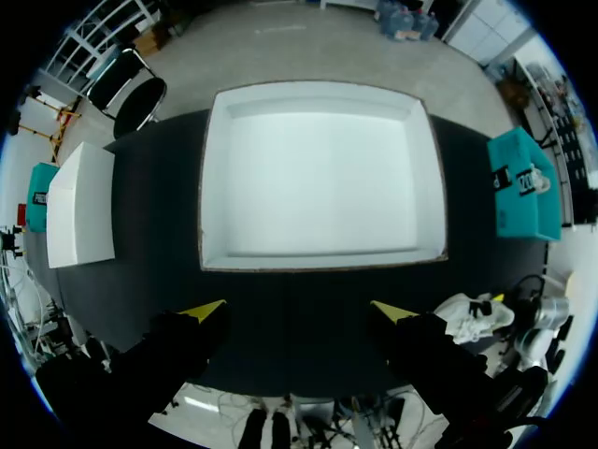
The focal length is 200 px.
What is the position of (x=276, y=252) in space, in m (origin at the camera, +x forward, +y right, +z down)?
(0.348, -0.044, 0.039)

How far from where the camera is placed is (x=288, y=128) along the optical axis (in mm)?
350

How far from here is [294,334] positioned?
1.149 ft

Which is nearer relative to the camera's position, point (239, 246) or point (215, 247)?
point (215, 247)

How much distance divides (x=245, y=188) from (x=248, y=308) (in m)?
0.228

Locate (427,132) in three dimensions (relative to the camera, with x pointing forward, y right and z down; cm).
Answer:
(26.5, 22.5, -17.3)

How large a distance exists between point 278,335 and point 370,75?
45.46 inches

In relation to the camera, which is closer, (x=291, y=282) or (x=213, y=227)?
(x=213, y=227)

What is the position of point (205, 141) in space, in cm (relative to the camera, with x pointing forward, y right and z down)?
(24.7, -14.2, -13.1)

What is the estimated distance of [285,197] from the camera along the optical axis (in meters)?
0.349

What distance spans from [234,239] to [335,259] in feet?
0.607

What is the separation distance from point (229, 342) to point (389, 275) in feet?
1.170

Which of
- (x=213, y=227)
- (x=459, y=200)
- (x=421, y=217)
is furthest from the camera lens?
(x=459, y=200)

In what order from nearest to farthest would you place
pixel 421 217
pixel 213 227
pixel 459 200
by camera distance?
pixel 213 227
pixel 421 217
pixel 459 200

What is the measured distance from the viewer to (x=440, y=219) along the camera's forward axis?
0.264 meters

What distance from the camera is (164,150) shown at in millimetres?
352

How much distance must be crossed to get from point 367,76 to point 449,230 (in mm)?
884

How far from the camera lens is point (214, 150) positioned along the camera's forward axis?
0.279 m

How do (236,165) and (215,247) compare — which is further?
(236,165)

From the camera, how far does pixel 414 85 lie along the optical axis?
72.8cm

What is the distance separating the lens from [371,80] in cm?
74.7

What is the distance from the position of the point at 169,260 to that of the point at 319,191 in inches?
13.40

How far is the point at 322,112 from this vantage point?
348 mm
